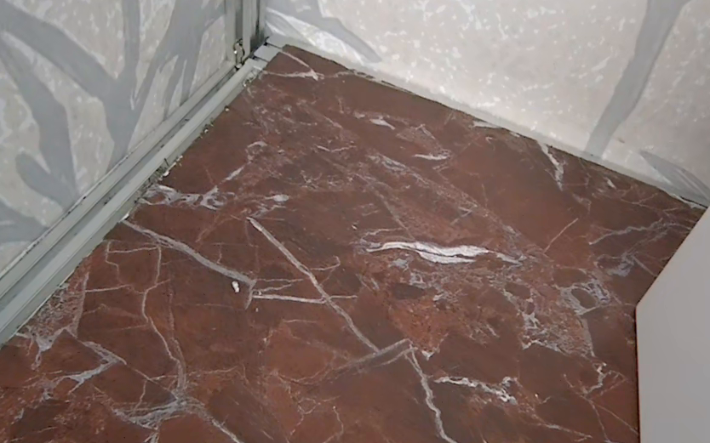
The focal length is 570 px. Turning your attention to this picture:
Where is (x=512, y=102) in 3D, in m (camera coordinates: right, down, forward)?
(0.166, -0.113, 0.604)

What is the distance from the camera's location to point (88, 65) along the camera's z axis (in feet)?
1.493

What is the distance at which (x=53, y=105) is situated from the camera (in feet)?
1.422

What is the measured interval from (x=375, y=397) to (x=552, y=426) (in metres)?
0.118

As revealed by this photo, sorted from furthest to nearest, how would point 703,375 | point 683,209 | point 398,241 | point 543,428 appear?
point 683,209
point 398,241
point 543,428
point 703,375

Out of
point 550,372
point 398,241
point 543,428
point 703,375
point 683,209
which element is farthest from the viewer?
point 683,209

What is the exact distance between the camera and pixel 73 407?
1.054ft

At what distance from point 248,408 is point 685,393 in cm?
26.0

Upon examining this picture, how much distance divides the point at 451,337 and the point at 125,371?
21.1 centimetres

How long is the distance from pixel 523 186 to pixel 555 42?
140 mm

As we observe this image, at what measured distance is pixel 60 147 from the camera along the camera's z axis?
1.487 feet

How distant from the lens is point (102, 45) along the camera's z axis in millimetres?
463

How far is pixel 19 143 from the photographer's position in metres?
0.414

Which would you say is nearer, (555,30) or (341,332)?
(341,332)

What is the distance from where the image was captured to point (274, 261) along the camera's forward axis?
416mm

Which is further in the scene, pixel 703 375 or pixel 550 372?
pixel 550 372

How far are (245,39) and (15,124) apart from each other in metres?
0.284

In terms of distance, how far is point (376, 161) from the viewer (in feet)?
1.668

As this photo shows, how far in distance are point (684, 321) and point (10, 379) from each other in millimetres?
407

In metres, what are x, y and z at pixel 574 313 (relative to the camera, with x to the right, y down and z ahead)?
(0.168, 0.067, 0.427)

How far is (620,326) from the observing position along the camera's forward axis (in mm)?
425

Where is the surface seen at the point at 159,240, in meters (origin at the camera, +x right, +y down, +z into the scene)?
(-0.137, 0.014, 0.412)

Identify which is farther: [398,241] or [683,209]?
[683,209]
